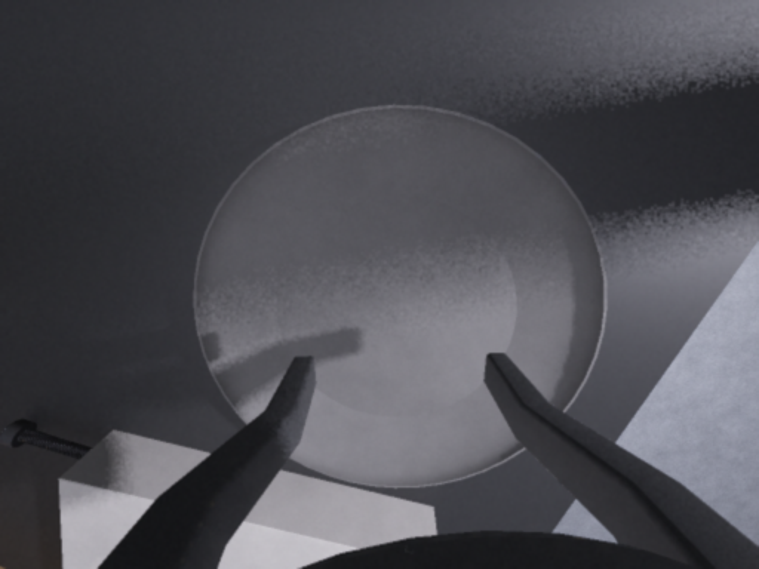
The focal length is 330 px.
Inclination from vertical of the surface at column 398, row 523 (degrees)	0
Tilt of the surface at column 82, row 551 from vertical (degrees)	90
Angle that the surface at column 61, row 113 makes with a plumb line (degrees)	90
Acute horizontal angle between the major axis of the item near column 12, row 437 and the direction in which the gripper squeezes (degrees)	20
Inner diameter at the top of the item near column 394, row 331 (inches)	7.6
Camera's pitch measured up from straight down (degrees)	18
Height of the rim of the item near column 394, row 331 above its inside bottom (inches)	0.7
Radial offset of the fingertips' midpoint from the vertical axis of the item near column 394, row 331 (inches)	0.1
